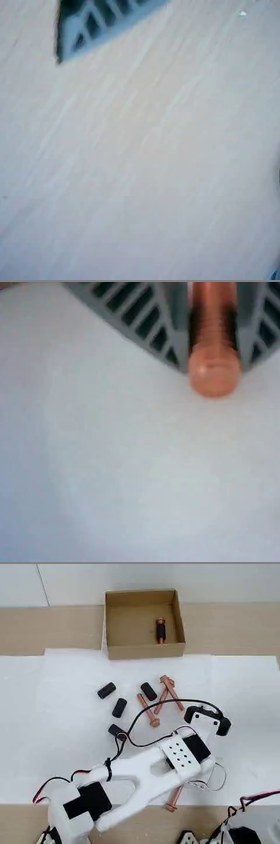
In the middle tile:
Is point (30, 412) nearer than 20 cm to the camera or not?
[A] No [B] Yes
=> [B] Yes
How far into the scene is point (75, 417), counting from the camera?
[A] 23 cm [B] 13 cm
=> [B] 13 cm
Estimate the distance between the camera and point (56, 399).
[A] 26 cm [B] 13 cm
=> [B] 13 cm
How far into the scene is point (55, 435), counting from the camera?
[A] 25 cm [B] 14 cm
=> [B] 14 cm
How far back from the lens is point (107, 359)?
[A] 24 cm [B] 12 cm
=> [B] 12 cm
